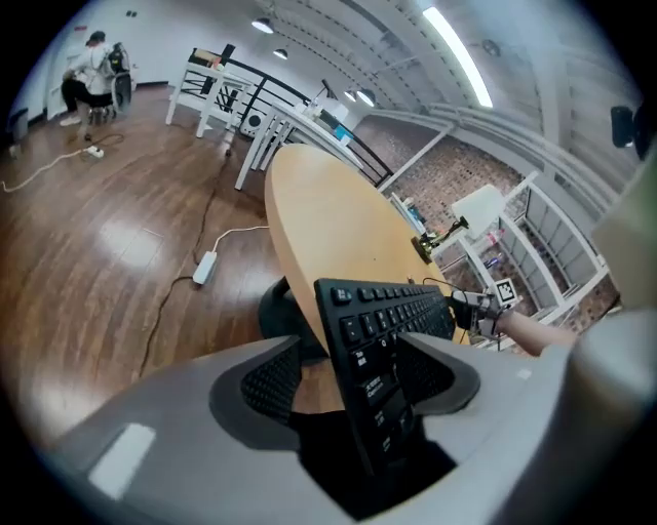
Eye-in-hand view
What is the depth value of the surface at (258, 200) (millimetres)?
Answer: The camera is 1333 mm from the surface at (258, 200).
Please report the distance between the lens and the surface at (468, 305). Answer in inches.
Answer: That's 14.1 in.
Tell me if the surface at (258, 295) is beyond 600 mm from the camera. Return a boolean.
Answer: True
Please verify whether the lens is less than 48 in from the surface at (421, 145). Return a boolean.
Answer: False
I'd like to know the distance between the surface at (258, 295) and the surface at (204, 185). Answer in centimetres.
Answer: Roughly 106.6 cm.
